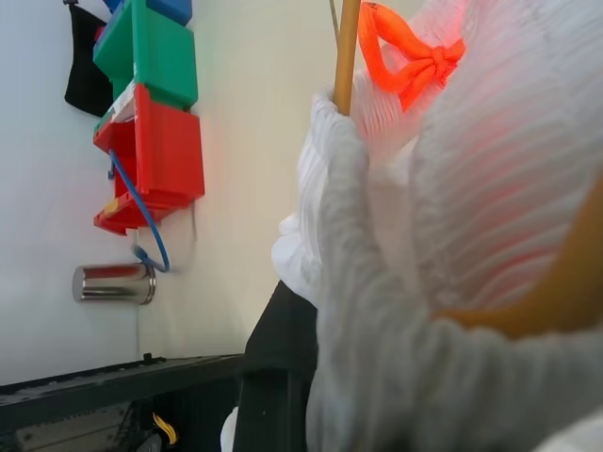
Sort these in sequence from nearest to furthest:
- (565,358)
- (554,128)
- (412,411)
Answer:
(412,411), (565,358), (554,128)

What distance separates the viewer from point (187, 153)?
423 millimetres

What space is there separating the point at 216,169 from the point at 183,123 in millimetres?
72

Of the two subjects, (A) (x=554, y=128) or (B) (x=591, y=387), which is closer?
(B) (x=591, y=387)

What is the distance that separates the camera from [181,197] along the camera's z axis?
41.5 centimetres

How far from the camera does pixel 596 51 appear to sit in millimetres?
150

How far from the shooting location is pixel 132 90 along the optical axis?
0.40 m

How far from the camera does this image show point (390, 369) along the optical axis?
0.07m

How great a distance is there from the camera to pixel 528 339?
0.09 m

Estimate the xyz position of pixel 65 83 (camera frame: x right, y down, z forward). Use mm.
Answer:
(-337, -210, 526)

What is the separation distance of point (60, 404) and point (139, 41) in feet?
1.22

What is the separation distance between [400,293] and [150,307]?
18.91 inches

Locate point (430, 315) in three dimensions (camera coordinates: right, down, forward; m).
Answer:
(0.028, 0.019, 0.079)

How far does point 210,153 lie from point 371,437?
0.40m

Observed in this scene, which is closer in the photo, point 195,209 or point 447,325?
point 447,325

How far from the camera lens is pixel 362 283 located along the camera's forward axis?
83 millimetres

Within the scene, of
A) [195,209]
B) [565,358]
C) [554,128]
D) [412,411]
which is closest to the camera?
[412,411]

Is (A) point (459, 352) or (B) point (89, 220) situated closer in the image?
(A) point (459, 352)

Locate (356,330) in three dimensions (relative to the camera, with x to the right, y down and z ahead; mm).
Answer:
(11, 21, 76)

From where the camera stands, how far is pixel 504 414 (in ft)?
0.23

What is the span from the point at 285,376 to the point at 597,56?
178 millimetres

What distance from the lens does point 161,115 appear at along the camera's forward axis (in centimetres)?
41.2

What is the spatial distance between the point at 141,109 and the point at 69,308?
271mm
